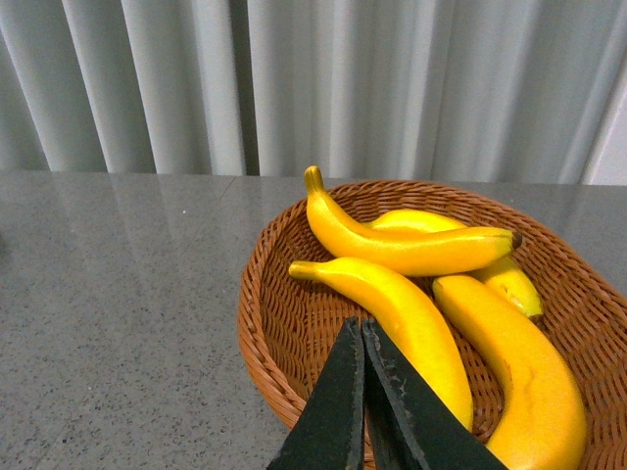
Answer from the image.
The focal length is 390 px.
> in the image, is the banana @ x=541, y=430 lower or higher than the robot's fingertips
lower
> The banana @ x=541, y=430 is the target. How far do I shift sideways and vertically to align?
right: 0.105 m; down: 0.109 m
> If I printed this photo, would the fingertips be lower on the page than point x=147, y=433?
nope
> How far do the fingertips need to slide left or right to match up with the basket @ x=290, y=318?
left: 0.027 m
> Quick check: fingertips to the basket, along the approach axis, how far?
0.154 m
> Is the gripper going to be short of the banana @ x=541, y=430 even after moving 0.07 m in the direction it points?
nope
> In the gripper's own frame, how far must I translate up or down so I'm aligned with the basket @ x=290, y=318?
down: 0.134 m
